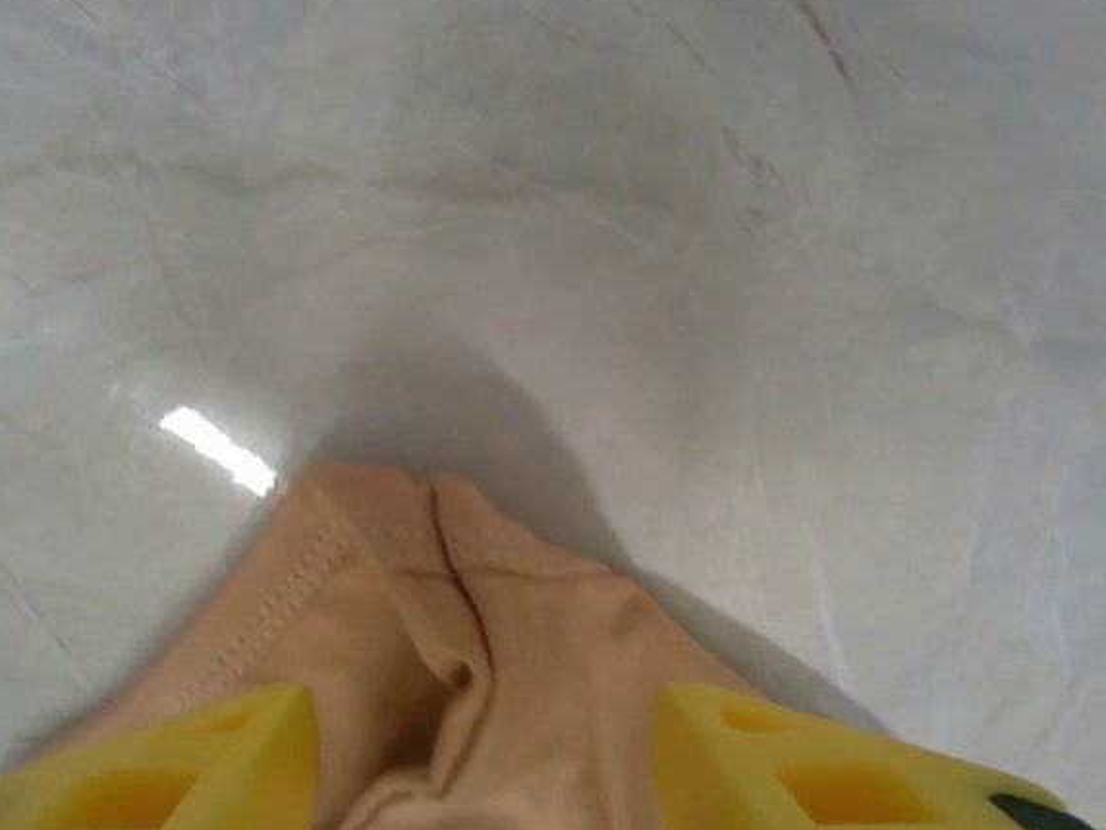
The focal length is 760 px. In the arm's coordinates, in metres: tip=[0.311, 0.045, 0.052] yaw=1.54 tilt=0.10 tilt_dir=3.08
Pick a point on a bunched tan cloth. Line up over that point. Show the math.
Bunched tan cloth: pixel (489, 647)
Where the gripper would land: (482, 661)
Offset right in the picture ≈ 0.001 m
Offset up in the picture ≈ 0.000 m
Picture right, in the arm's axes = (cos(yaw), sin(yaw)) = (cos(1.54), sin(1.54)) = (0.031, 1.000)
Picture up, in the arm's axes = (-sin(yaw), cos(yaw)) = (-1.000, 0.031)
Move = offset right × picture right + offset up × picture up = 0.001 × (0.031, 1.000) + 0.000 × (-1.000, 0.031) = (0.000, 0.001) m
New position = tip + move = (0.311, 0.045) + (0.000, 0.001) = (0.311, 0.046) m
Distance to move = √(0.000² + 0.001²) = 0.001 m
Lined up already (within 0.02 m)? 0.001 < 0.02, so yes
